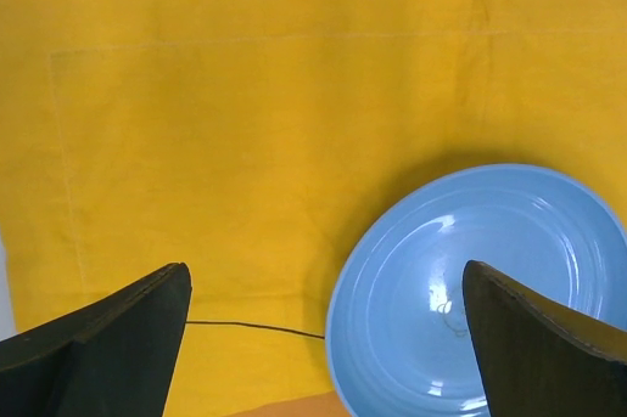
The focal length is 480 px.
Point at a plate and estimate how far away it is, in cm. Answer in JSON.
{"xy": [403, 367], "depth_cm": 31.1}
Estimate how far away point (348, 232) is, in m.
0.28
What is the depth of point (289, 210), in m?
0.28
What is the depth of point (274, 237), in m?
0.28
